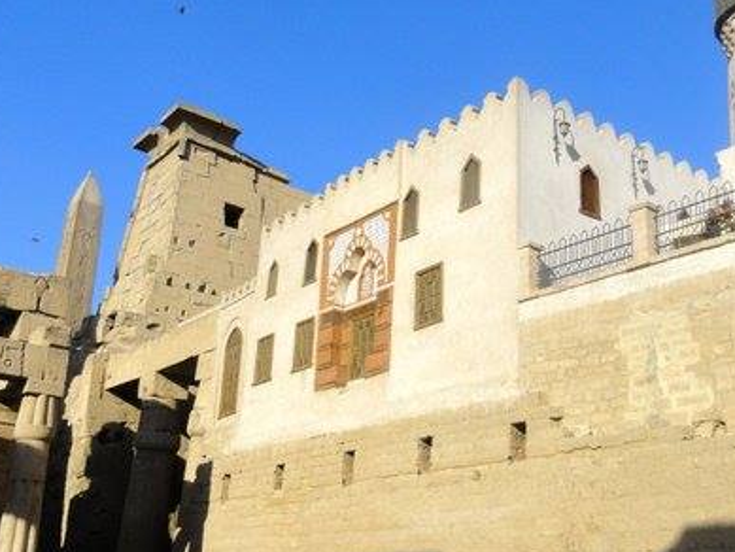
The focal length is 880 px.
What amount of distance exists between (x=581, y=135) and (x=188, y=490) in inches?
475

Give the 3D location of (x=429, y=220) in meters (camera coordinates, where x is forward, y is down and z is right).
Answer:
(15.94, -1.01, 1.14)

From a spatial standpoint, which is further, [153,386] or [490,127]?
[153,386]

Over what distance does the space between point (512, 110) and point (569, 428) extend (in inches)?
222

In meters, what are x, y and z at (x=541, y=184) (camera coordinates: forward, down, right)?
(14.59, -1.53, 2.92)

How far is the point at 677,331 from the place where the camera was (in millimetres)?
11144

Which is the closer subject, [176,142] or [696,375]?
[696,375]

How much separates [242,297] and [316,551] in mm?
6800

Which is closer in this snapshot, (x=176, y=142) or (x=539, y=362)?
(x=539, y=362)

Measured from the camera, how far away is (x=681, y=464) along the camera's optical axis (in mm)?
10510

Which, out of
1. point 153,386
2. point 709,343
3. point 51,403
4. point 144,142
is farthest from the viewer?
point 144,142

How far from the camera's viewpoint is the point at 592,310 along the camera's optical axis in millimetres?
12320

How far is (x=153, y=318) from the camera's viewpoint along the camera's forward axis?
78.7 feet

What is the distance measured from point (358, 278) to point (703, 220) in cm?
755

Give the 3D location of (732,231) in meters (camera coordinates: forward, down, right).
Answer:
(11.15, -0.58, 4.75)

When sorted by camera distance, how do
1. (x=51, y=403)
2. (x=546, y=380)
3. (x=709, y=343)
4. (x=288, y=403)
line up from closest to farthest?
1. (x=709, y=343)
2. (x=546, y=380)
3. (x=51, y=403)
4. (x=288, y=403)

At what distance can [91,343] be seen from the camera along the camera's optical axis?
26282 mm

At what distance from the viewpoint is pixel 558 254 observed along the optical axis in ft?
45.0

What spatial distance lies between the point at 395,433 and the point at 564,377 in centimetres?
376

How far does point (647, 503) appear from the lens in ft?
35.1

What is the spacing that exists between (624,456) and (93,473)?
15.6 meters

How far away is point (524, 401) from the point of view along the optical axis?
1291 cm

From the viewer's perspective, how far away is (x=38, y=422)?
49.0 ft
